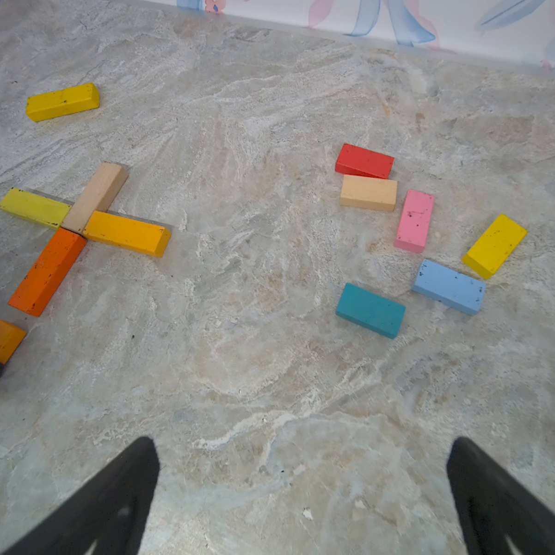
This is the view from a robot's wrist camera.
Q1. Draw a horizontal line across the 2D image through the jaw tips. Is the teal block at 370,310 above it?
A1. yes

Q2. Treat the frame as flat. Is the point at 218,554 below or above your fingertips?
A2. below

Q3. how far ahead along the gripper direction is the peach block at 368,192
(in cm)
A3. 28.1 cm

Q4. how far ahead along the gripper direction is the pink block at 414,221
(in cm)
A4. 25.4 cm

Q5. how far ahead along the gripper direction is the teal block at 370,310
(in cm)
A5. 18.8 cm

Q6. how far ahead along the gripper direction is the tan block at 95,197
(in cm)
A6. 29.3 cm

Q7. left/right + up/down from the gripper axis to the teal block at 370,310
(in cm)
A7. 5.9 cm to the right, 7.0 cm down

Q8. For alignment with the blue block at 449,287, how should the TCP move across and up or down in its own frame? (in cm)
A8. 13.5 cm to the right, 5.3 cm down

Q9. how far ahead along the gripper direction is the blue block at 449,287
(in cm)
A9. 20.1 cm

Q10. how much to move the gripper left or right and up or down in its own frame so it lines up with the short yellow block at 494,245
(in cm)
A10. 18.5 cm to the right, 2.4 cm down

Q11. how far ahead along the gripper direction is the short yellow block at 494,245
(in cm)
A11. 22.9 cm

